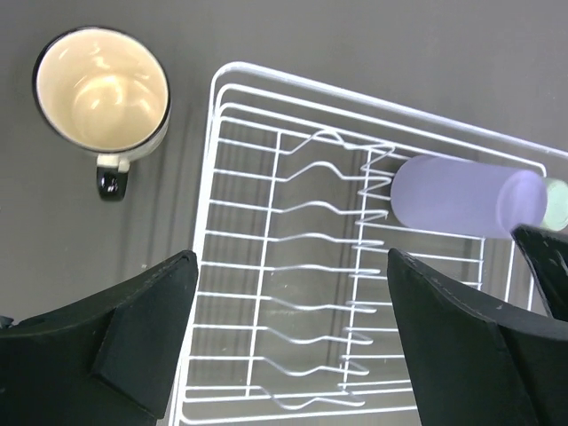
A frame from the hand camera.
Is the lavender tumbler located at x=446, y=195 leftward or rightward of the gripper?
right
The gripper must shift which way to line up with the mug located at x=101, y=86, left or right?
left
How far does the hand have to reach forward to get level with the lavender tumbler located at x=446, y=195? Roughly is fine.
14 centimetres
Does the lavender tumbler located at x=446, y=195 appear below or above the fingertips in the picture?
above
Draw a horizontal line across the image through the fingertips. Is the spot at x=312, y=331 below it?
yes
